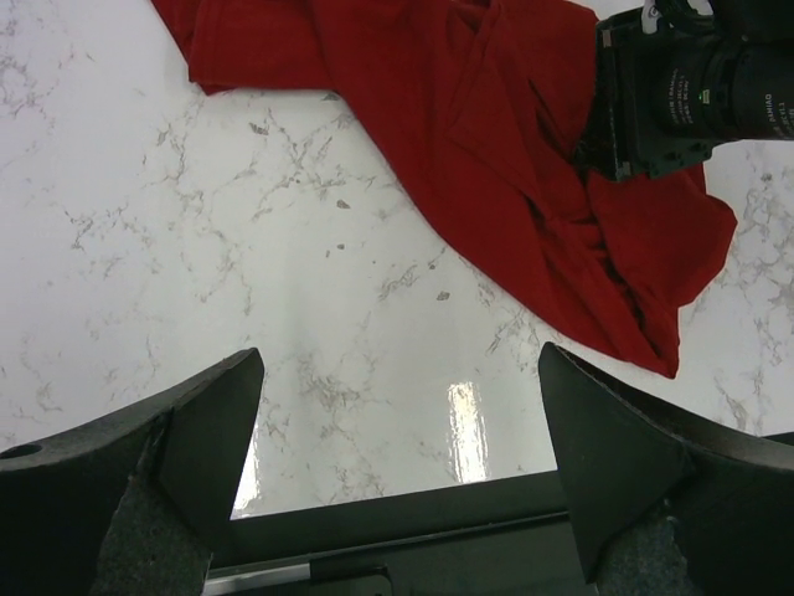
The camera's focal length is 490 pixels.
- side shift to align with the red cloth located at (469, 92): right: 51 mm
- the red cloth along-axis offset from fingertips: 266 mm
